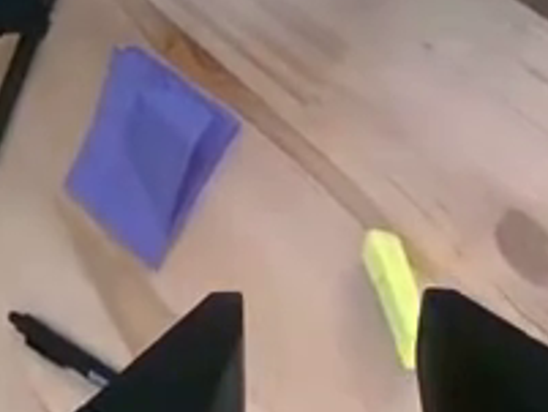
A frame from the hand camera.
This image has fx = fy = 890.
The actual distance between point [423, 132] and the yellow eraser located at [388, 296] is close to 6 centimetres.
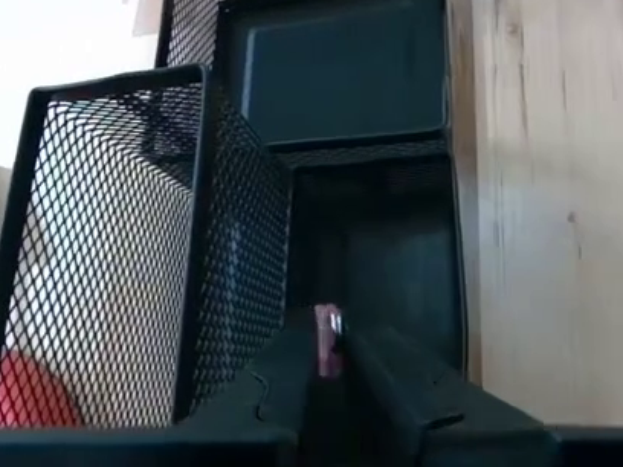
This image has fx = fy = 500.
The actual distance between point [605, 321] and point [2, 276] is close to 18 centimetres.
